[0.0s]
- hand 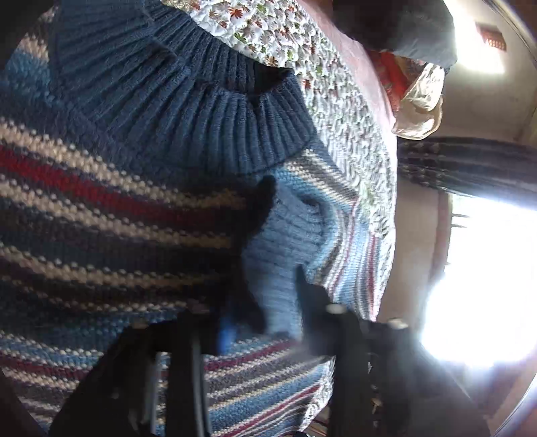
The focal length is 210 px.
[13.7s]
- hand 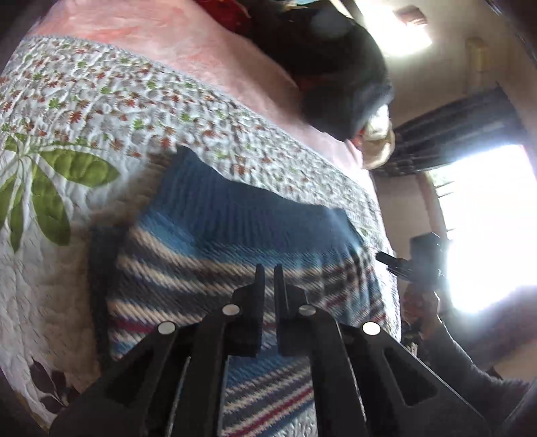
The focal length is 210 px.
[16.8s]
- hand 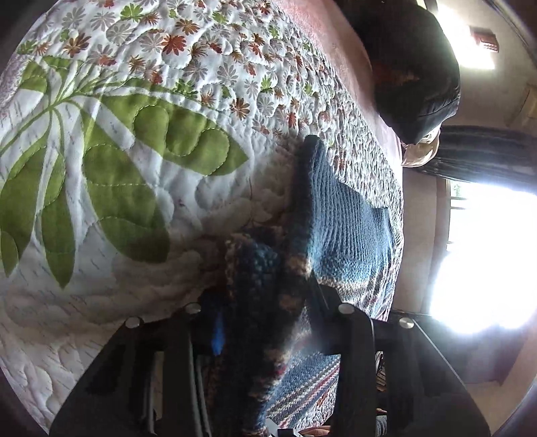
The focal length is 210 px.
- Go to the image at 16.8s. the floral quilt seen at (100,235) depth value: 6.2 cm
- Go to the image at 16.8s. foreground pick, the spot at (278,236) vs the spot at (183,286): the spot at (183,286)
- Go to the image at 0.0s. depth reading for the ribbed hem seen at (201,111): 8.9 cm
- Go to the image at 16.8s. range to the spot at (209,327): 7.0 cm
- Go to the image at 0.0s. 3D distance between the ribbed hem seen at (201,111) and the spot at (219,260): 8.0 cm
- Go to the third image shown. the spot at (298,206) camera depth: 13.2 cm
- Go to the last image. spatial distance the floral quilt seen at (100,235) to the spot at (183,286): 4.8 cm
